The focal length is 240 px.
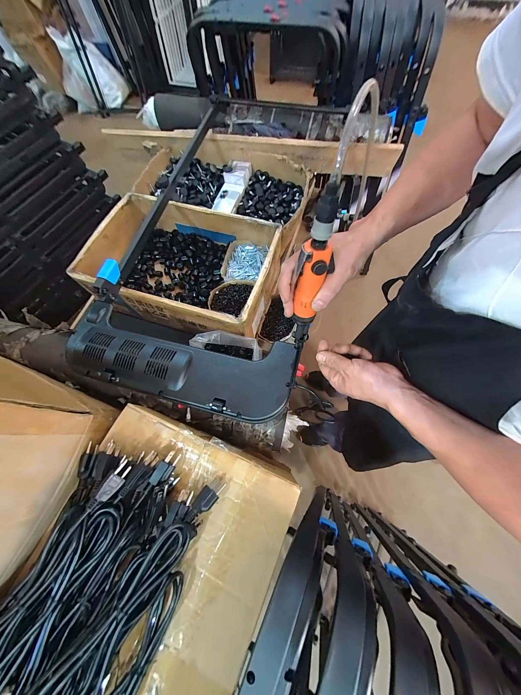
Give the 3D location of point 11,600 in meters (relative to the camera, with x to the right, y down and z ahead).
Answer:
(-0.316, 0.321, 0.304)

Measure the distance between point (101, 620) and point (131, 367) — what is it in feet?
1.19

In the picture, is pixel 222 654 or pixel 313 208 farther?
pixel 313 208

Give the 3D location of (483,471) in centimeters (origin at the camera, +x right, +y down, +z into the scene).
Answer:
(27.0, 15.0, 29.0)

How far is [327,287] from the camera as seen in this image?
341 millimetres

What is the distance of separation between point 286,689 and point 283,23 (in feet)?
4.58

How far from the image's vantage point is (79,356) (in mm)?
498

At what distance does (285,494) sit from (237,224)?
0.72 meters

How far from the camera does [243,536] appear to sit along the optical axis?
364mm

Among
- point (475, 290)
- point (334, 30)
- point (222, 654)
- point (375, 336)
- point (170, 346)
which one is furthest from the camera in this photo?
point (334, 30)

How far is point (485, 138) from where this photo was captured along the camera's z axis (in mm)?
317

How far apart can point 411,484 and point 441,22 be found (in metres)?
1.73

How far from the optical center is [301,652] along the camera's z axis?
0.780 ft

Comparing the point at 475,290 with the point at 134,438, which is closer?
the point at 475,290

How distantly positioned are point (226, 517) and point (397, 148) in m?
1.16

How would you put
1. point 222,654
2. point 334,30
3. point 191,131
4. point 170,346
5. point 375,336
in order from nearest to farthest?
point 222,654
point 170,346
point 375,336
point 334,30
point 191,131

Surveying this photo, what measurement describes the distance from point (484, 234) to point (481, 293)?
0.210ft

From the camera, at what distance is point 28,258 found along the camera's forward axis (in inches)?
45.66

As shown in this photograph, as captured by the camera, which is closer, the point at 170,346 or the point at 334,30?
the point at 170,346

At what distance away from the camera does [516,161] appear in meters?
0.21

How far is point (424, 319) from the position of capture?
0.30 metres

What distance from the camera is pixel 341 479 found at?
122.7cm

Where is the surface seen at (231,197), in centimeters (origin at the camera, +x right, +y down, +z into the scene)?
(-11.0, -56.9, 91.2)
